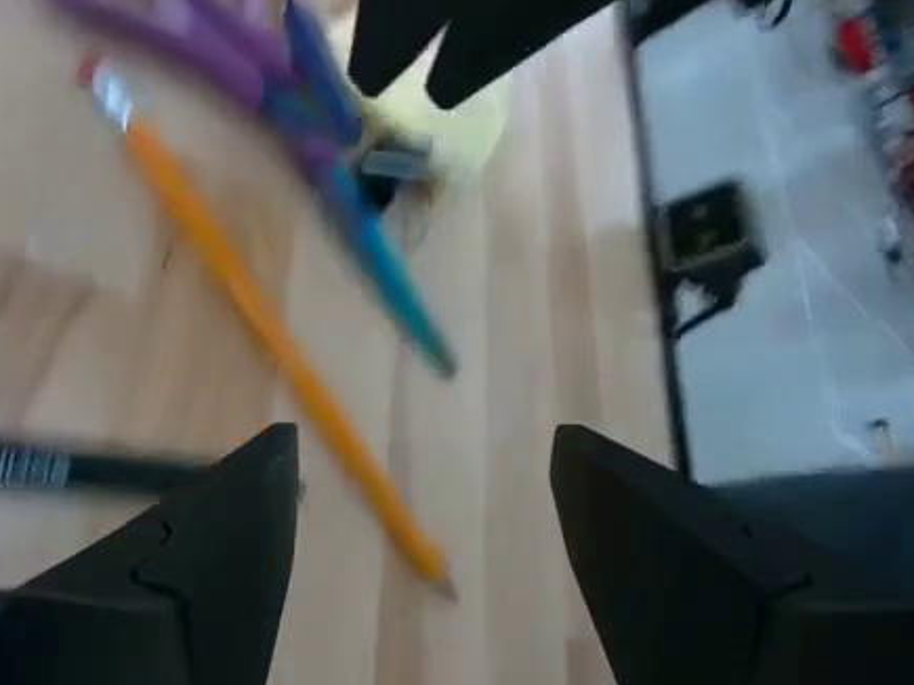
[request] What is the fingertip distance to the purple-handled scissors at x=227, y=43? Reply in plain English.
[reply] The purple-handled scissors at x=227, y=43 are 16.3 cm away.
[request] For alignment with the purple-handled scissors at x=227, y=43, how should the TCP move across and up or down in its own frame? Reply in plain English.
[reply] Shift 5.5 cm to the left and 6.9 cm up.
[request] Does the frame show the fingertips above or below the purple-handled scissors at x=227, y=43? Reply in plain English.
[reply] The fingertips appear below the purple-handled scissors at x=227, y=43 in the frame.
